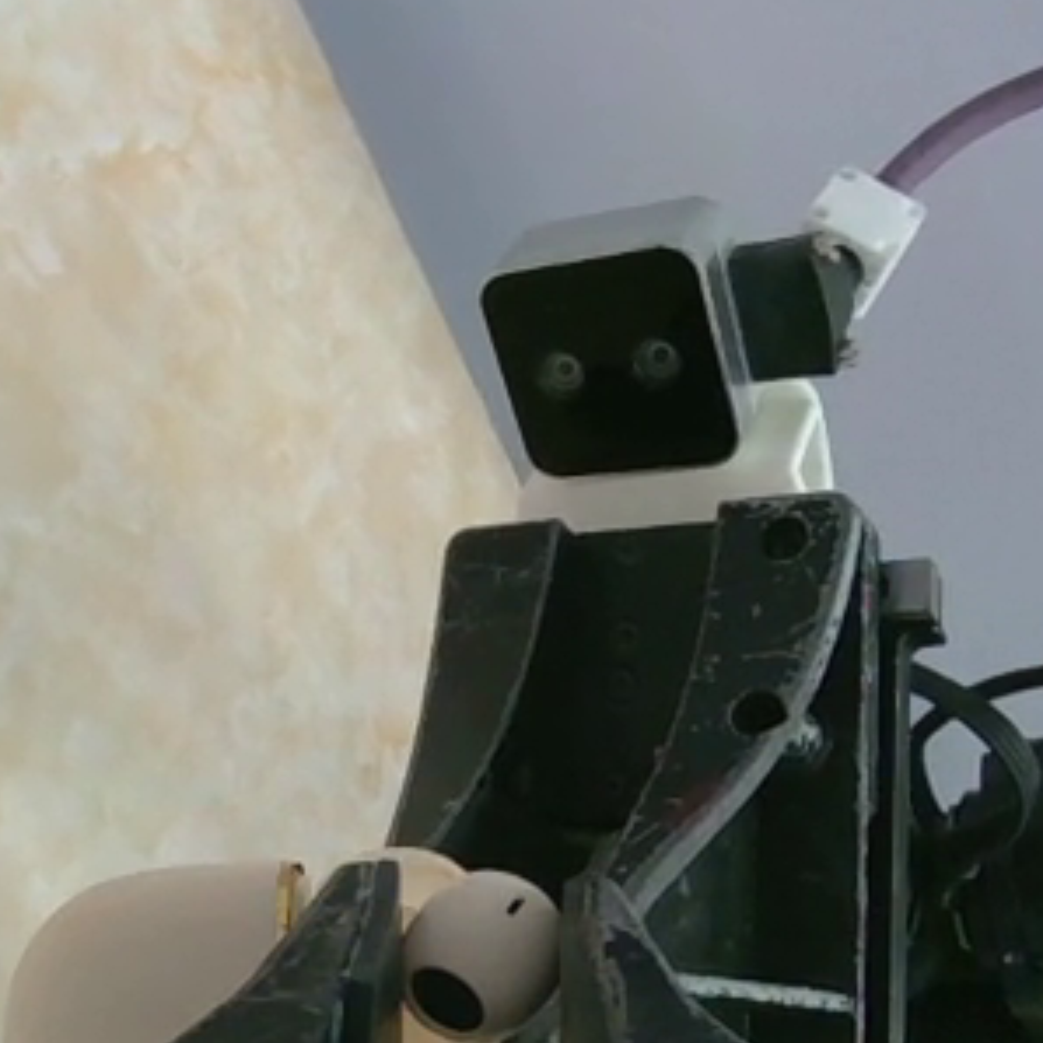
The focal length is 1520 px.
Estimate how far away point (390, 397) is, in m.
0.604
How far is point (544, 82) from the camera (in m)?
0.641
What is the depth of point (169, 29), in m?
0.524
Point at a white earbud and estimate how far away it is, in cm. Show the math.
Position in the image: (481, 939)
Endpoints: (479, 873), (479, 1037)
Span in the image = 1037 − 873 = 164 px
Actual span ≈ 1.6 cm
Depth = focal length × actual span / span in the image = 1520 × 1.6 / 164 = 14.8 cm
